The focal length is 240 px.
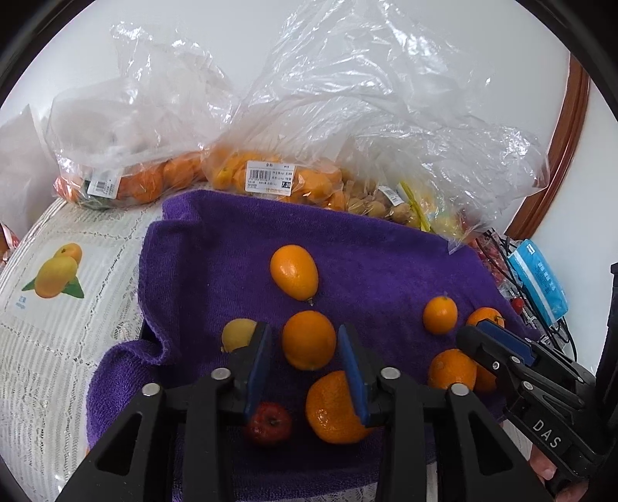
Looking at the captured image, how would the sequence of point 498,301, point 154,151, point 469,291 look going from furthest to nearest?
point 469,291 → point 498,301 → point 154,151

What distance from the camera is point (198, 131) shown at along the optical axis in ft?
0.439

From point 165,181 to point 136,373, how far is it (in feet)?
0.733

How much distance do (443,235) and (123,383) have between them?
316 mm

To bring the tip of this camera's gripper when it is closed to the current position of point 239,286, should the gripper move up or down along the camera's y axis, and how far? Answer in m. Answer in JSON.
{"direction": "up", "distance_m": 0.021}

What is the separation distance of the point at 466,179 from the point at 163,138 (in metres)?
0.266

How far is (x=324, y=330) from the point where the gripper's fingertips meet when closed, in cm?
1.1

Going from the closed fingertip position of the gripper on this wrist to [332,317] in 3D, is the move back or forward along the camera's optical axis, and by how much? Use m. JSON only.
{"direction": "forward", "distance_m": 0.043}

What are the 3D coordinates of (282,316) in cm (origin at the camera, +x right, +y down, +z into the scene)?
(-1.6, 3.3, 16.4)

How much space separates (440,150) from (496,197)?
75mm

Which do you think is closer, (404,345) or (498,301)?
(404,345)

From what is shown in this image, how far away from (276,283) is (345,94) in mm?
133

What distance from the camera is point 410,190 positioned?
0.270m

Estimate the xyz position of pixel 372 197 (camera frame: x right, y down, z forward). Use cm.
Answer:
(8.3, -8.9, 28.1)

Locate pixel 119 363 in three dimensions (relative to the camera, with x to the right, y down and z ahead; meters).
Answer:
(-0.084, 0.043, 0.077)

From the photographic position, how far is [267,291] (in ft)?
0.573

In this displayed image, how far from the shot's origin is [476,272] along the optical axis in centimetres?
24.3

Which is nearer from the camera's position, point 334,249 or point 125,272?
point 125,272

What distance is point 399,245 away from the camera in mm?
246

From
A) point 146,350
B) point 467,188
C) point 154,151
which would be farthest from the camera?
point 467,188

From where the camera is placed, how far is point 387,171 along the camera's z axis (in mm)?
263

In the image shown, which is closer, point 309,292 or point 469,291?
point 309,292

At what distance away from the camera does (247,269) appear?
0.184 meters

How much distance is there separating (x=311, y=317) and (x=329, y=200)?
17.3cm

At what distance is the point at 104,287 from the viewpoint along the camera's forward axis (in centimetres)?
13.6

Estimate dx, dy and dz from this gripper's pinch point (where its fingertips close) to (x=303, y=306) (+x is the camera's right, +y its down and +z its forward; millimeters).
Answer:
(-1, -7, 43)

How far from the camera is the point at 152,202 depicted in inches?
8.44
